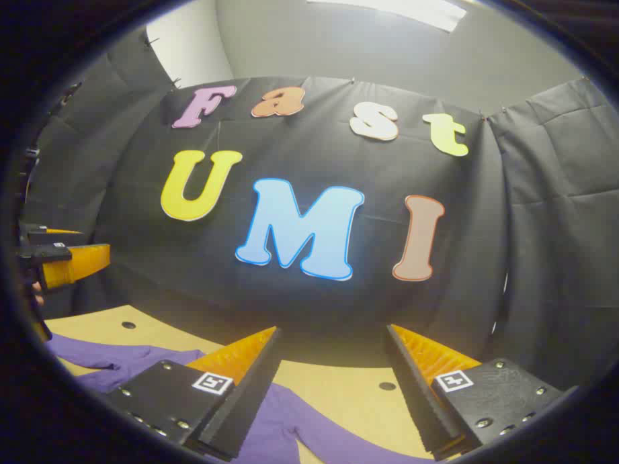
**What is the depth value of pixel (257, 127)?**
Maybe 0.719 metres.

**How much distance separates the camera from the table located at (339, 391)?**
About 0.417 metres from the camera.

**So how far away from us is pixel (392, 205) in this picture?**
0.615 metres from the camera.

